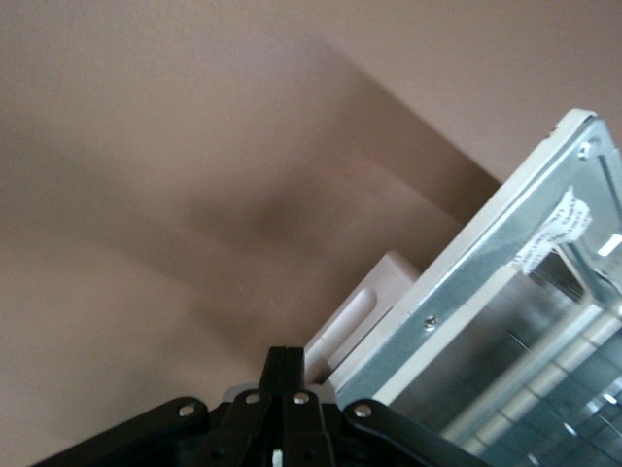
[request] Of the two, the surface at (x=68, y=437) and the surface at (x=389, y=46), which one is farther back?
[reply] surface at (x=68, y=437)
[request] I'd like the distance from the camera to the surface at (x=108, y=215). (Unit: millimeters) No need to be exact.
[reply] 201
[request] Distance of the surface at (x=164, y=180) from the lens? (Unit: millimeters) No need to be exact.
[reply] 199
